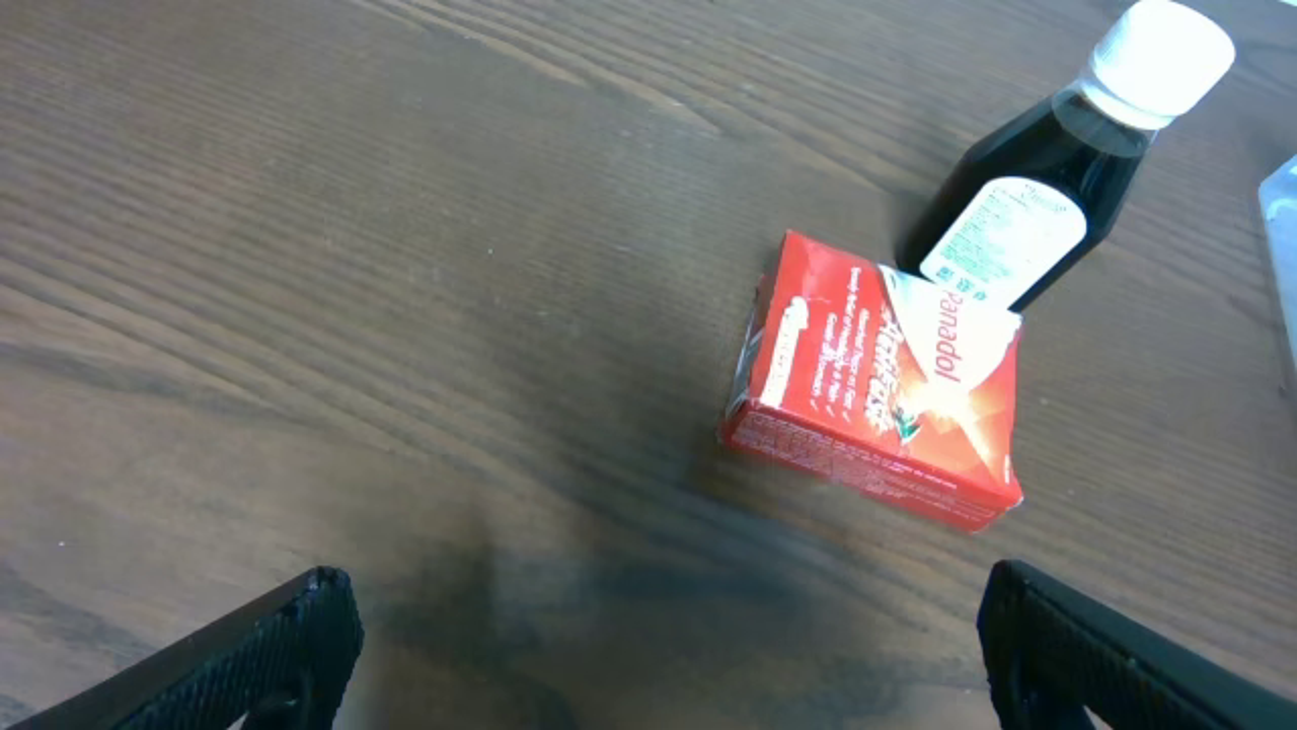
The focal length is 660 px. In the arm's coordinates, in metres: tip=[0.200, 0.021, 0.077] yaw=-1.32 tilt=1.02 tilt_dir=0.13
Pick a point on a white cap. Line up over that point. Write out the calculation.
White cap: at (1164, 53)
Spot straight below the gripper: (580, 674)
Error right in the picture ≈ 0.134 m
Error up in the picture ≈ 0.142 m
Picture right, in the arm's axes = (cos(yaw), sin(yaw)) = (cos(-1.32), sin(-1.32)) = (0.248, -0.969)
Picture up, in the arm's axes = (-sin(yaw), cos(yaw)) = (0.969, 0.248)
Move = error right × picture right + error up × picture up = 0.134 × (0.248, -0.969) + 0.142 × (0.969, 0.248) = (0.171, -0.095) m
New position = tip + move = (0.200, 0.021) + (0.171, -0.095) = (0.371, -0.074) m
Distance to move = √(0.171² + (-0.095)²) = 0.196 m
Already lined up (within 0.02 m)? 0.196 ≥ 0.02, so no
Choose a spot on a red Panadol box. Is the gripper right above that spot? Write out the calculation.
Red Panadol box: at (872, 398)
Spot straight below the gripper: (580, 674)
Error right in the picture ≈ 0.079 m
Error up in the picture ≈ 0.073 m
Picture right, in the arm's axes = (cos(yaw), sin(yaw)) = (cos(-1.32), sin(-1.32)) = (0.248, -0.969)
Picture up, in the arm's axes = (-sin(yaw), cos(yaw)) = (0.969, 0.248)
Move = error right × picture right + error up × picture up = 0.079 × (0.248, -0.969) + 0.073 × (0.969, 0.248) = (0.090, -0.058) m
New position = tip + move = (0.200, 0.021) + (0.090, -0.058) = (0.290, -0.037) m
Distance to move = √(0.090² + (-0.058)²) = 0.107 m
Lined up (within 0.02 m)? 0.107 ≥ 0.02, so no
